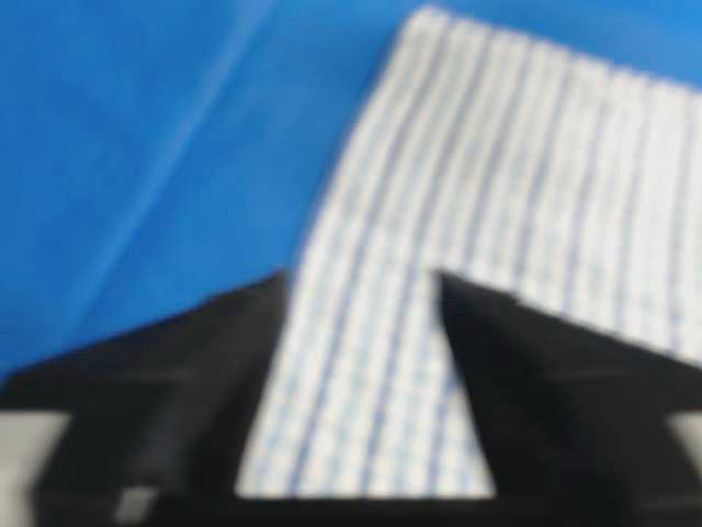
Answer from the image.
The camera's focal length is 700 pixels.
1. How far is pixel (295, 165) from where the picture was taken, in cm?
Close to 38.4 cm.
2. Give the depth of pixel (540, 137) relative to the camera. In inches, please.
Around 16.7 in.
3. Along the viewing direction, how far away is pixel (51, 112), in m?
The camera is 0.380 m from pixel (51, 112).
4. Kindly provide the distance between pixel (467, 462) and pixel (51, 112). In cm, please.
Looks like 28.3 cm.
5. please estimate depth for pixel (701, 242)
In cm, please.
39.6 cm, roughly.
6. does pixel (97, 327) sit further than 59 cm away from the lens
No
